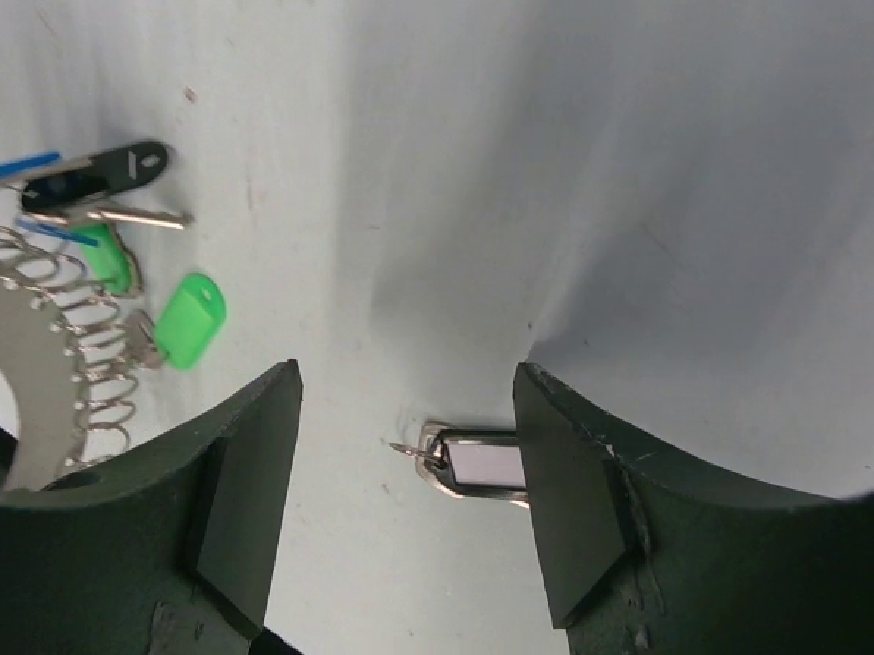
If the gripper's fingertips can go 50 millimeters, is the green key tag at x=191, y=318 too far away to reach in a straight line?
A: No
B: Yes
B

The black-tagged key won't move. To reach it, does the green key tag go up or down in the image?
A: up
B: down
A

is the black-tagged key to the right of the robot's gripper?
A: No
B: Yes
A

